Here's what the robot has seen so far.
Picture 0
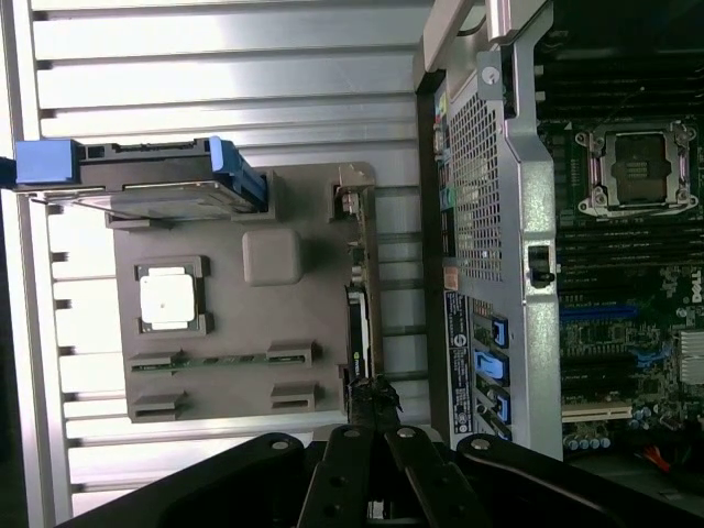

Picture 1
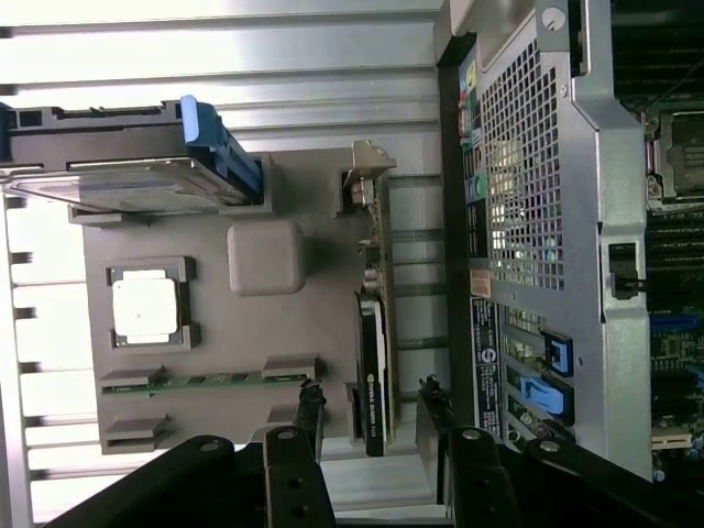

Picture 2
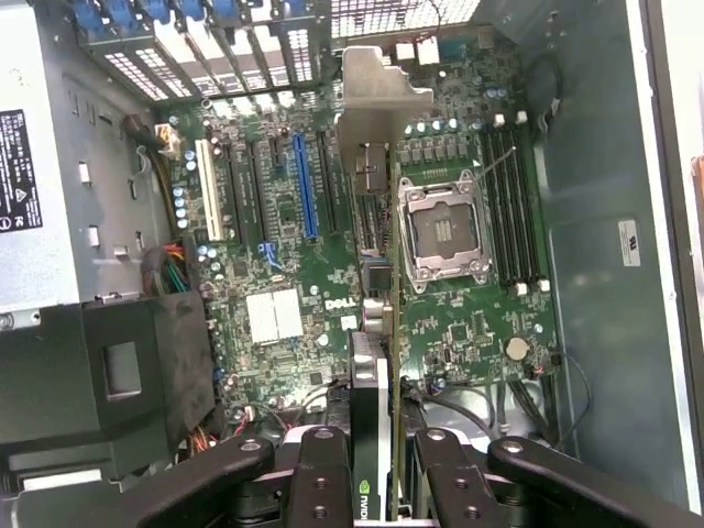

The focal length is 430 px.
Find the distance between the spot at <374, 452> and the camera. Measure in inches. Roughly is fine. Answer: 5
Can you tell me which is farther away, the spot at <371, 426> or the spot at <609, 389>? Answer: spot at <609, 389>
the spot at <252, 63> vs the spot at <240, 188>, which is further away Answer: spot at <240, 188>
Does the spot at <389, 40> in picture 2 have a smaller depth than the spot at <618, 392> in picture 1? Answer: no
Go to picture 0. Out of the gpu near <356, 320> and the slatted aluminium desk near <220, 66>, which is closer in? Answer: gpu
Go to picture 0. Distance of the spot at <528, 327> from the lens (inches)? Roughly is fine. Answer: 8
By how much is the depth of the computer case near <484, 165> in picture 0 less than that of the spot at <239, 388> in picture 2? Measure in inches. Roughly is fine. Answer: 5
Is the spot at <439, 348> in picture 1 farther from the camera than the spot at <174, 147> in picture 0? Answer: yes
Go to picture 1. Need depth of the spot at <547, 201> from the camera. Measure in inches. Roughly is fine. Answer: 7
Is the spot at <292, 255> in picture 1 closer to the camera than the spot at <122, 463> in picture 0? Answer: yes
